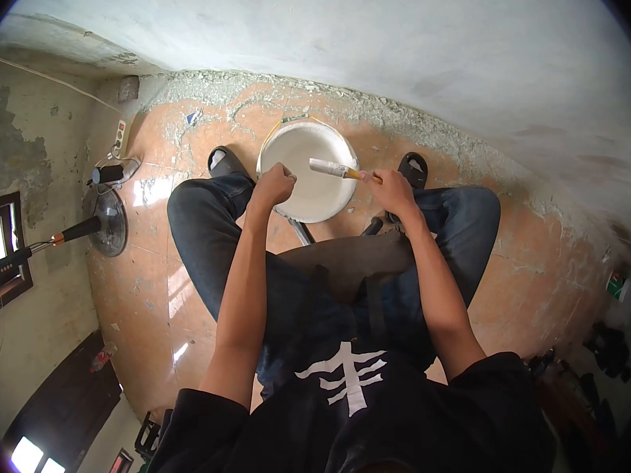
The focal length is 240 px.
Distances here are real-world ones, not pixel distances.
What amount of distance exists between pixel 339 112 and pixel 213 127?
0.483 metres

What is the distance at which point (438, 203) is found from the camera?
0.525 m

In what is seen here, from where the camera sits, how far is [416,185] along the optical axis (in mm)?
820

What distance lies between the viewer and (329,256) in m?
0.483

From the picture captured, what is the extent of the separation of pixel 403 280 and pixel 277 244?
0.605 m

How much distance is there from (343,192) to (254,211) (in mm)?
400

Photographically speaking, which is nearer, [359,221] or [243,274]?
[243,274]

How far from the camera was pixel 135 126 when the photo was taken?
78.7cm

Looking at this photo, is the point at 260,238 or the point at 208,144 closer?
the point at 260,238

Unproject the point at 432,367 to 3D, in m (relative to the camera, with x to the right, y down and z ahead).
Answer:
(0.262, 0.291, 0.436)

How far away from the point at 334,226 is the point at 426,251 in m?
0.554

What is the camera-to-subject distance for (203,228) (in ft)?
1.185

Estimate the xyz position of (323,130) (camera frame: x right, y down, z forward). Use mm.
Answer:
(26, -304, 648)

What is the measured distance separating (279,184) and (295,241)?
0.547 m

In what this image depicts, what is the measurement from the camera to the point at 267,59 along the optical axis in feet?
2.005

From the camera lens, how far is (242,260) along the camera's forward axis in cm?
35.7

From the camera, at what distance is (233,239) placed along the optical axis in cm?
38.1

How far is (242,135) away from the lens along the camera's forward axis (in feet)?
2.691

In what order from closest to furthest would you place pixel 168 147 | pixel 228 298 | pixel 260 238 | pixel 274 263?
pixel 228 298 → pixel 260 238 → pixel 274 263 → pixel 168 147

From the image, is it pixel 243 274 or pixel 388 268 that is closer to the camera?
pixel 243 274

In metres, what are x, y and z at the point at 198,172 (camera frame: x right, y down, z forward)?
(-0.462, -0.252, 0.860)

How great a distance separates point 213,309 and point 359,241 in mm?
309

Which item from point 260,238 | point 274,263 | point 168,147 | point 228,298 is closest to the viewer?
point 228,298
